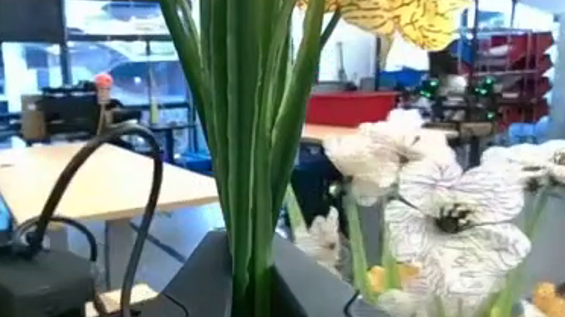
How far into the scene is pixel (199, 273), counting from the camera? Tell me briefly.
Relative to the camera, pixel (199, 273) sits at a depth of 0.080 meters.
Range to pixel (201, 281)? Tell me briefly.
The range from the camera to pixel (201, 281) is 0.077 meters.
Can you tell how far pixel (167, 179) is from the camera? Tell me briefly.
From the viewpoint of this photo, pixel (167, 179) is 1.869 meters away.
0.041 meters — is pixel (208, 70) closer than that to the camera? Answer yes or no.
no
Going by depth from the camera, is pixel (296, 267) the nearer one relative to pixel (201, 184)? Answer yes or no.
yes
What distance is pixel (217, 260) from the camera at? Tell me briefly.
The range from the camera to pixel (217, 260) is 0.087 meters.
